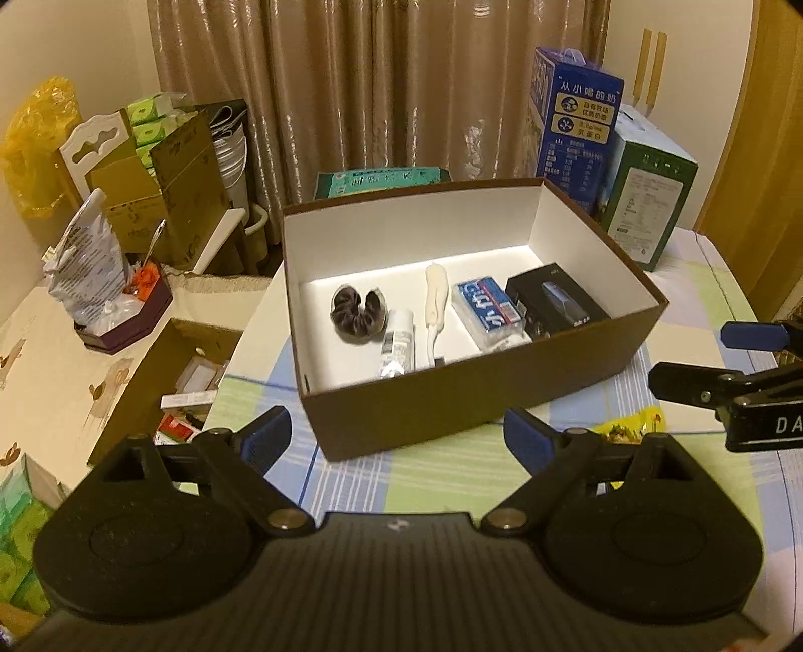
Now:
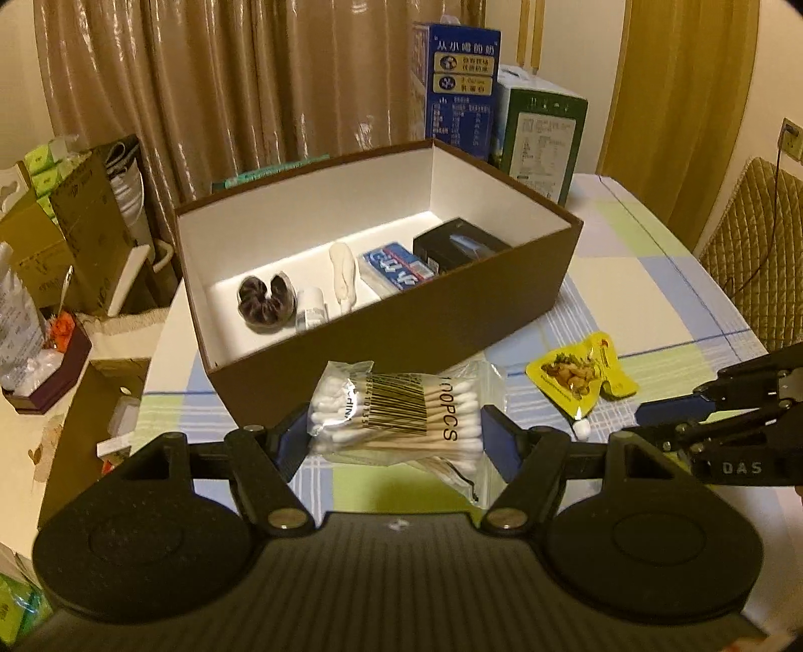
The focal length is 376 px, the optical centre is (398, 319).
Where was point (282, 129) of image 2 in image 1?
[392, 119]
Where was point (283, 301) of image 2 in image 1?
[375, 318]
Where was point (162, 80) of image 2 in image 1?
[276, 51]
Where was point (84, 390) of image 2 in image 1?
[159, 345]
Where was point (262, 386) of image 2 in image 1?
[346, 412]
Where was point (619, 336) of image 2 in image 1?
[672, 412]
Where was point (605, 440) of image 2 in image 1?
hidden
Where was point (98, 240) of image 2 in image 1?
[194, 198]
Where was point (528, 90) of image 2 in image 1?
[643, 145]
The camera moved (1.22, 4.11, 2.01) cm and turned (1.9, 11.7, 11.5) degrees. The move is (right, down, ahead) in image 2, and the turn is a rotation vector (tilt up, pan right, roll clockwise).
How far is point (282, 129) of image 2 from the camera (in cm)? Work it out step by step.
Same point in image 1: (392, 119)
Lens distortion: too large to triangulate
Depth ≈ 119.8 cm
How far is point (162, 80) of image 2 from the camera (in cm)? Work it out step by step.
Same point in image 1: (276, 51)
Lens distortion: too large to triangulate
Depth ≈ 95.5 cm
